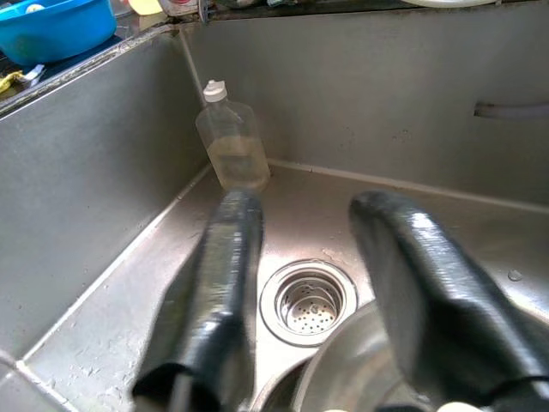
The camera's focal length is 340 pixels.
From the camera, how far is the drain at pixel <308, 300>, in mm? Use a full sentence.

The camera sees the drain at pixel <308, 300> at a depth of 397 mm.

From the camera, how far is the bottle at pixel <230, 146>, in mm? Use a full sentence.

The camera sees the bottle at pixel <230, 146> at a depth of 481 mm.

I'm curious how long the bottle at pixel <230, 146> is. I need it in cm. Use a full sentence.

Measured end to end, the bottle at pixel <230, 146> is approximately 16.4 cm.

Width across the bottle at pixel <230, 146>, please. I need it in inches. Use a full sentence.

From the image, the width of the bottle at pixel <230, 146> is estimated at 3.2 in.

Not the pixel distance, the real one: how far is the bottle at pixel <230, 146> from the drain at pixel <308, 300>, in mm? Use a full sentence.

A straight line from the bottle at pixel <230, 146> to the drain at pixel <308, 300> would be 233 mm long.

